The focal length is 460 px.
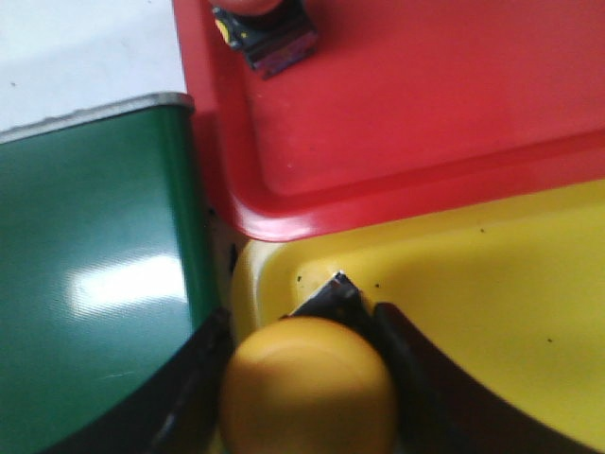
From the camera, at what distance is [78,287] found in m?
0.178

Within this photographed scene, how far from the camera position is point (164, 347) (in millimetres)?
173

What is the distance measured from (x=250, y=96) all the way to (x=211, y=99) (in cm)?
3.3

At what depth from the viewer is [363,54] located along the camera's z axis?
0.240 meters

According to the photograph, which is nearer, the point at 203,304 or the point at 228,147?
the point at 203,304

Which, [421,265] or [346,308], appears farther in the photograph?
[421,265]

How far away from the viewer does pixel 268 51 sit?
216 mm

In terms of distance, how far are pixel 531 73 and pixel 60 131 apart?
213 mm

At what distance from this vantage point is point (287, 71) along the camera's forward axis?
0.243 meters

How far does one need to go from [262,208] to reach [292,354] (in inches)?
4.88

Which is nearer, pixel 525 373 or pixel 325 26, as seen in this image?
pixel 525 373

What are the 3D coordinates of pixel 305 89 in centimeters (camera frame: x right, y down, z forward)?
(0.3, -6.5, 24.1)

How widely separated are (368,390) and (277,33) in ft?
0.549

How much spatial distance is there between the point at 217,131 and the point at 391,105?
8.8 centimetres

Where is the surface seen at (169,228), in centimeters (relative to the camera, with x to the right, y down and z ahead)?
(-4.9, 0.5, 17.6)

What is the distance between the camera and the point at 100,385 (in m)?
0.174

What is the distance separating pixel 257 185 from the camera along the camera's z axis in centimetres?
22.7

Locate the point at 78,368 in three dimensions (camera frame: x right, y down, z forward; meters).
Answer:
(-0.082, 0.057, 0.176)

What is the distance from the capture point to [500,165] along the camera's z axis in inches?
7.94

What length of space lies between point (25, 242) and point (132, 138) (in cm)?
5.7

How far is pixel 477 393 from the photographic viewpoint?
0.245 ft

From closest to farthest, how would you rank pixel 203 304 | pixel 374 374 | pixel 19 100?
pixel 374 374 < pixel 203 304 < pixel 19 100

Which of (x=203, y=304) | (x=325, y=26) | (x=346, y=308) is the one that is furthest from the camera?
(x=325, y=26)
